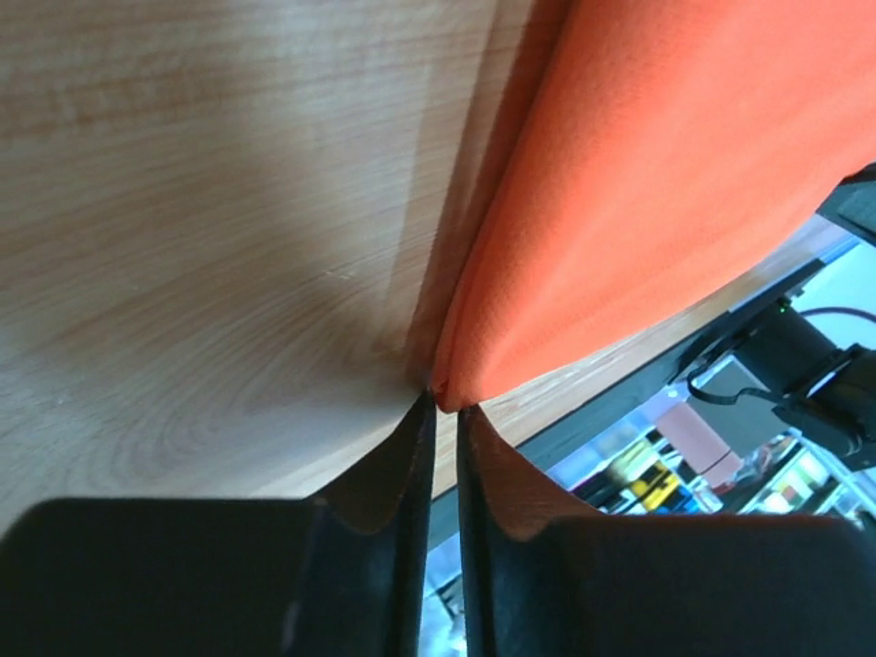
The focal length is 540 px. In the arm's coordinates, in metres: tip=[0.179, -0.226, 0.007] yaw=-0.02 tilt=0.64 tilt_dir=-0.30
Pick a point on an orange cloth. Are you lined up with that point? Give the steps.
Orange cloth: pixel (691, 130)
Spot straight below the gripper: (434, 393)
Error right in the image ≈ 0.058 m
Error up in the image ≈ 0.068 m
Image right, in the arm's axes = (cos(yaw), sin(yaw)) = (cos(-0.02), sin(-0.02)) = (1.000, -0.020)
Image up, in the arm's axes = (-sin(yaw), cos(yaw)) = (0.020, 1.000)
Move = error right × image right + error up × image up = 0.058 × (1.000, -0.020) + 0.068 × (0.020, 1.000) = (0.059, 0.067) m
Target = tip + move = (0.179, -0.226) + (0.059, 0.067) = (0.238, -0.159) m
Distance to move = √(0.059² + 0.067²) = 0.089 m
Lined up (within 0.02 m)? 0.089 ≥ 0.02, so no
